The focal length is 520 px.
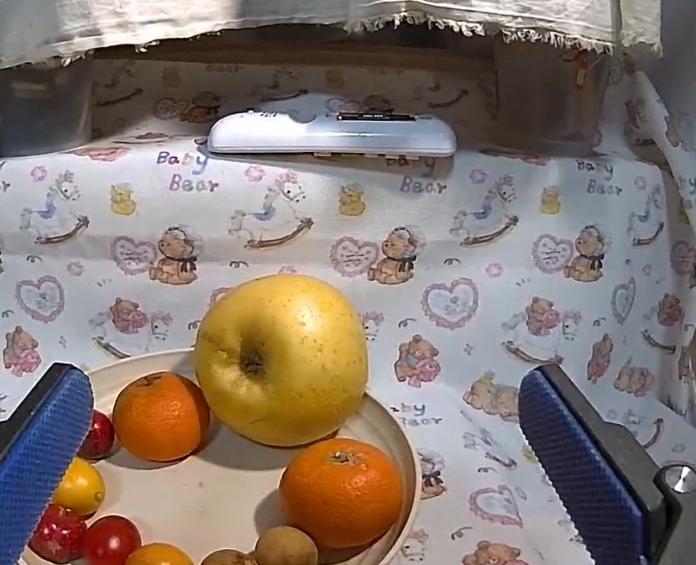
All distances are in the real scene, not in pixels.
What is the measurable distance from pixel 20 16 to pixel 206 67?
188 mm

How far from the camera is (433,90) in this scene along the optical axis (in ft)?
1.299

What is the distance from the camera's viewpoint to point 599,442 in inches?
3.14

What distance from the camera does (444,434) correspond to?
0.285 metres

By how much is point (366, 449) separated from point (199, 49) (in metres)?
0.347

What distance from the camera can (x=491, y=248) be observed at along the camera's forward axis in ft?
1.054

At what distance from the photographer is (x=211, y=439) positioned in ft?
0.845

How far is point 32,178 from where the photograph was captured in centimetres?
26.1

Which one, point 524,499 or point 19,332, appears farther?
point 19,332

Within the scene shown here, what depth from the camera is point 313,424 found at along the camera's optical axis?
0.757 feet

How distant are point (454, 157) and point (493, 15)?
0.101 m

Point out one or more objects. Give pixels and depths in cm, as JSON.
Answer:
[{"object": "cream plate", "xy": [395, 436], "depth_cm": 25.0}, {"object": "pale yellow apple", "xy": [281, 362], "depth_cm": 22.1}, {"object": "white cloth", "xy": [517, 289], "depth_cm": 32.1}]

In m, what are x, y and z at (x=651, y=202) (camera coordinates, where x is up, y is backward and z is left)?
(0.050, -0.323, -0.220)

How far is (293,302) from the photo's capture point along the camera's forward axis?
23.0cm

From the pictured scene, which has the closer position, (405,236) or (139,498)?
(139,498)

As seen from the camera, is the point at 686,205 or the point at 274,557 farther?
the point at 686,205

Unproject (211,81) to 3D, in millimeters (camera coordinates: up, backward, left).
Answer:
(158, -375, 107)

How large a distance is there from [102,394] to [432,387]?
205 mm
